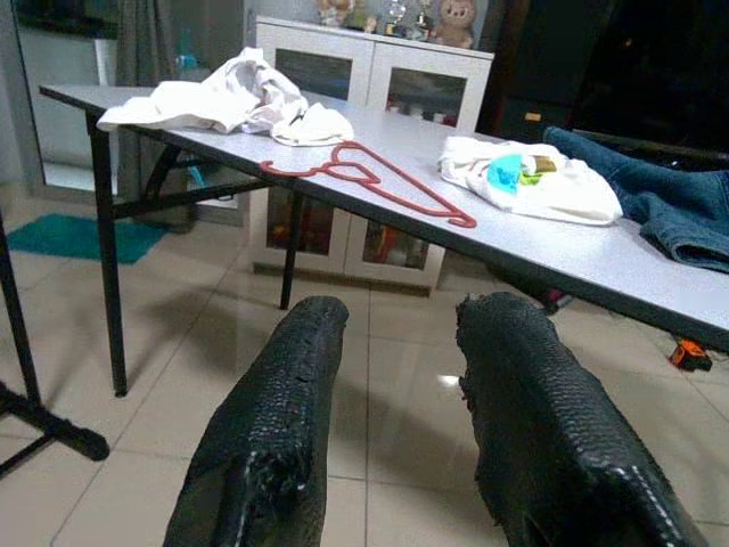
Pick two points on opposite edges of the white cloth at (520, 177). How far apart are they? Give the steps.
Actual span ≈ 22.5 cm
Opposite edges: (440, 165), (613, 191)
Span in the image = √((613 − 440)² + (191 − 165)²) = 175 px
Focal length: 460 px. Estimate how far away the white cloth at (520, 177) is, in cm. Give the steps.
Depth = focal length × actual span ÷ span in the image = 460 × 22.5 ÷ 175 = 59.1 cm
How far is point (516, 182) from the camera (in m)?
0.595
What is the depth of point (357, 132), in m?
0.896
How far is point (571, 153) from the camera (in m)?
0.657
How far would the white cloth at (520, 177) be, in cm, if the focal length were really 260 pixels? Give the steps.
Depth = focal length × actual span ÷ span in the image = 260 × 22.5 ÷ 175 = 33.4 cm
